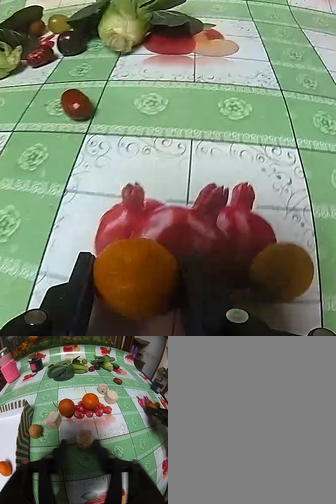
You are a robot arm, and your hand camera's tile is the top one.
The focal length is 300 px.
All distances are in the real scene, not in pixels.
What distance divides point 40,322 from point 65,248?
72mm

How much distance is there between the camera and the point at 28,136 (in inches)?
7.38

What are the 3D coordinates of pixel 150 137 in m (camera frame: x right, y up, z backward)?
(-0.010, 0.019, -0.183)

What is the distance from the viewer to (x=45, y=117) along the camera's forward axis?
0.199 metres

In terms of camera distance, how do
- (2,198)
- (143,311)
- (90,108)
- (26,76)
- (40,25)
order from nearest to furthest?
(143,311) → (2,198) → (90,108) → (26,76) → (40,25)

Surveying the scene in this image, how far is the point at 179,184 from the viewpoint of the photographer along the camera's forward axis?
6.24 inches

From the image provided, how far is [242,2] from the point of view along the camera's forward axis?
33.8cm

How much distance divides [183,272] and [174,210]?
50 mm

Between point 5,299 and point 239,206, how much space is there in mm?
126

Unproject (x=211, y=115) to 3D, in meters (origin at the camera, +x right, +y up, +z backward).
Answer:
(0.029, 0.035, -0.194)

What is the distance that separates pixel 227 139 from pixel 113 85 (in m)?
0.100

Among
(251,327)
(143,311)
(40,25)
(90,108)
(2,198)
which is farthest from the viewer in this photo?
(40,25)

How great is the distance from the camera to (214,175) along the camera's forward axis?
0.530ft

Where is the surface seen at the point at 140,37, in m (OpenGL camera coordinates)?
(-0.022, 0.117, -0.248)

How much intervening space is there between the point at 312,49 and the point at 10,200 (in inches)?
11.86

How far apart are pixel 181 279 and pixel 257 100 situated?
0.488ft

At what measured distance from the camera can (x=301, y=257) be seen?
10.6 centimetres

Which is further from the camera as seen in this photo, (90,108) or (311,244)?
(90,108)

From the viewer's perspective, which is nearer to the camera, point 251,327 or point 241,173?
point 251,327

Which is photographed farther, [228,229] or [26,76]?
[26,76]

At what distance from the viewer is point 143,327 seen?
0.365 feet

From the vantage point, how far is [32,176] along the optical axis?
6.47 inches

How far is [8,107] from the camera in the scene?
212 millimetres
